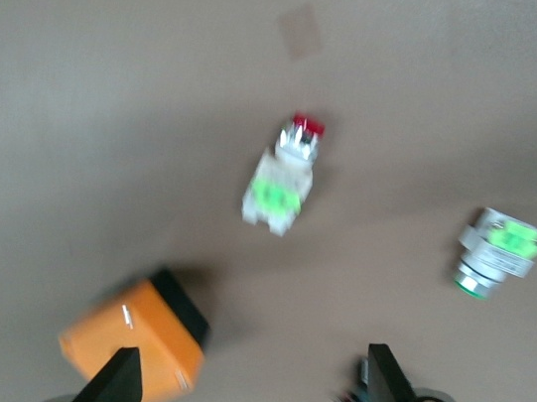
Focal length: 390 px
From the lens, the red cap at [301, 120] is about 0.26 meters away.
From the end effector fingertips to the orange box at [153, 318] it is 0.14 meters.
In the wrist camera image, pointing straight at the red cap at [301, 120] requires the gripper to move up.
Relative to my fingers, the red cap at [301, 120] is on my right.
